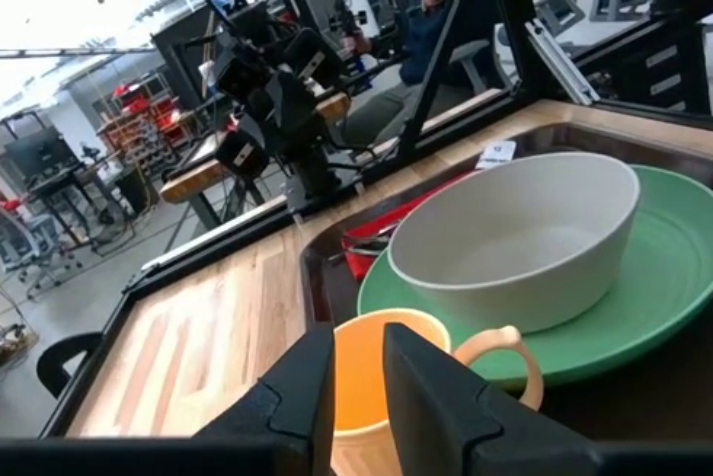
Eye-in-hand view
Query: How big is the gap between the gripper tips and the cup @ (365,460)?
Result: approx 4.6 in
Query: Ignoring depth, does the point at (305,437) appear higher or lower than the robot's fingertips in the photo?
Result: lower
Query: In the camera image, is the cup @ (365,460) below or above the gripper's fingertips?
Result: below
